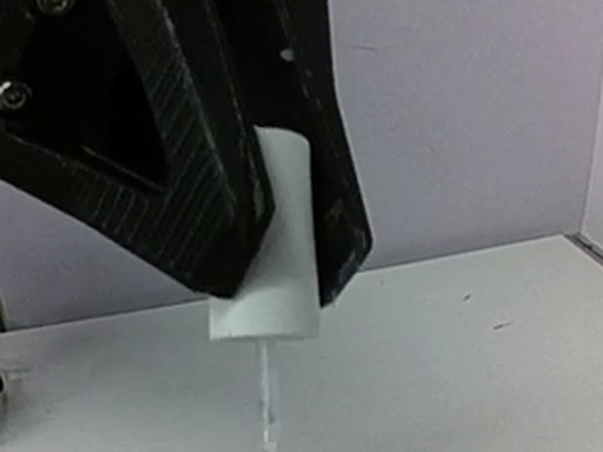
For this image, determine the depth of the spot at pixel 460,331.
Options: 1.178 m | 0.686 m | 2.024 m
0.686 m
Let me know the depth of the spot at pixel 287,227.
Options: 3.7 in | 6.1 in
3.7 in
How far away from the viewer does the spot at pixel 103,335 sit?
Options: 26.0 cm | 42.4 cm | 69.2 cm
69.2 cm
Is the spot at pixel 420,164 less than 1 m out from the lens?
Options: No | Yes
Yes
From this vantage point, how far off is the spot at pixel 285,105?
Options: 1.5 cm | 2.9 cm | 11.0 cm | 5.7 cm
11.0 cm
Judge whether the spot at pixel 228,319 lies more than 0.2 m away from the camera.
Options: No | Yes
No
